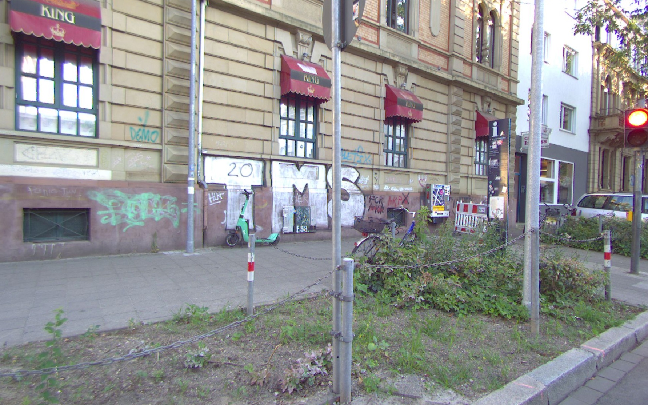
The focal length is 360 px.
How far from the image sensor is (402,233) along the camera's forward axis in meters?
5.57

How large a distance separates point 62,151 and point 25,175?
64 centimetres

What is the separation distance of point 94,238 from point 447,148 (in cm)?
1057

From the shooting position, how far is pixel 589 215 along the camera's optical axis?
1126 cm

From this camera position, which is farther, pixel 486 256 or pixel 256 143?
pixel 256 143

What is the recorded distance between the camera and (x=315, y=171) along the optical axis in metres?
9.24

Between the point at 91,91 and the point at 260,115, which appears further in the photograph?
the point at 260,115

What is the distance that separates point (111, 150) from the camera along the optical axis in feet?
21.5

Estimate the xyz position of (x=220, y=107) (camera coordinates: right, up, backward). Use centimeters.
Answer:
(-225, 198, -776)

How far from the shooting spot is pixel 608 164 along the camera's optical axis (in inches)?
872

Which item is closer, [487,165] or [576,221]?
[487,165]

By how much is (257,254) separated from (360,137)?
4959mm

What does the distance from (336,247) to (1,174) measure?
5954 millimetres

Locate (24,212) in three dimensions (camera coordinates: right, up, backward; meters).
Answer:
(-4.87, -0.16, -5.86)

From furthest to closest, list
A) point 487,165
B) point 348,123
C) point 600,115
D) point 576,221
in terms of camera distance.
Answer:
point 600,115 → point 576,221 → point 348,123 → point 487,165

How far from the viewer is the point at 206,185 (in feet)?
24.7

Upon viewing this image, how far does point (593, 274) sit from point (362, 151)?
6377 millimetres

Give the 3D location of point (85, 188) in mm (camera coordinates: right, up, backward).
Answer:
(-4099, 234, -6191)

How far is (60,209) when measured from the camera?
620 centimetres

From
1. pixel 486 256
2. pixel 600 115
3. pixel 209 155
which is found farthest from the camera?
pixel 600 115

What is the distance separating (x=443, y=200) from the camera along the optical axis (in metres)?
12.2

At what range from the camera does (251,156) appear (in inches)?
324

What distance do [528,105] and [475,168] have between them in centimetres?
1020
